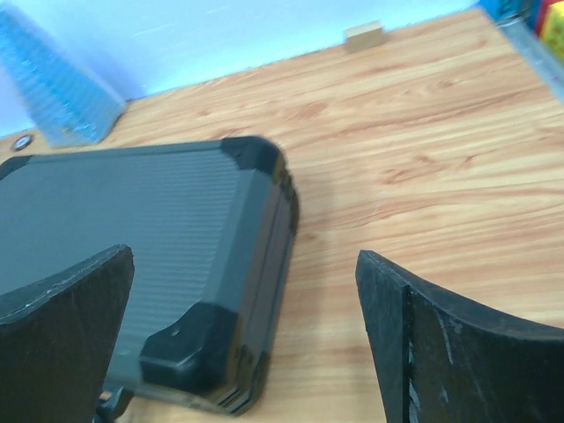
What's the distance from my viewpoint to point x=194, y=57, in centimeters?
That's 58.7 centimeters.

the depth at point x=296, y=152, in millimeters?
Somewhere near 440 millimeters.

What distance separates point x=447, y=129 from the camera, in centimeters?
It's about 40.4 centimeters away.

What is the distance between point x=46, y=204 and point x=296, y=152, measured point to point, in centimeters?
Just about 26.4 centimeters.

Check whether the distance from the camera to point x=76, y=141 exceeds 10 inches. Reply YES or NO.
YES.

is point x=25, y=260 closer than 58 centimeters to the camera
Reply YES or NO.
YES.

